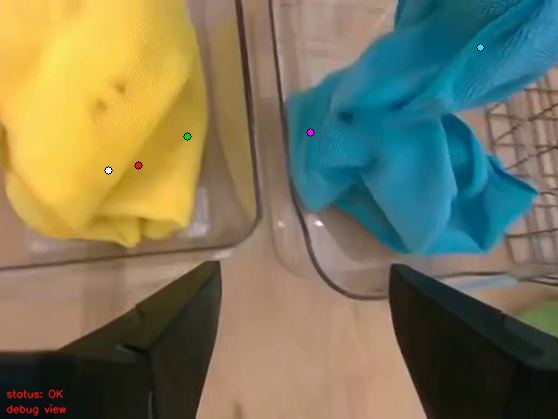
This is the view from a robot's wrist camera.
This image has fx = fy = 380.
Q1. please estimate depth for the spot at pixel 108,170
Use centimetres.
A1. ~18.7 centimetres.

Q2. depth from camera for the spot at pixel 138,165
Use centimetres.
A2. ~20.8 centimetres.

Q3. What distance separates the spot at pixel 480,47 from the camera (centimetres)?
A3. ~15.2 centimetres.

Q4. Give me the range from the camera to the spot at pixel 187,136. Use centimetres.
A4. ~22.4 centimetres.

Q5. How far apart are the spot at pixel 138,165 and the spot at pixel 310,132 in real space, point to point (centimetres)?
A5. ~10.4 centimetres.

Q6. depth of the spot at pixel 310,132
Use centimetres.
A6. ~23.5 centimetres.

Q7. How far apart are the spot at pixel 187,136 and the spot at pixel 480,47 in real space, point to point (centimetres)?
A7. ~15.5 centimetres.

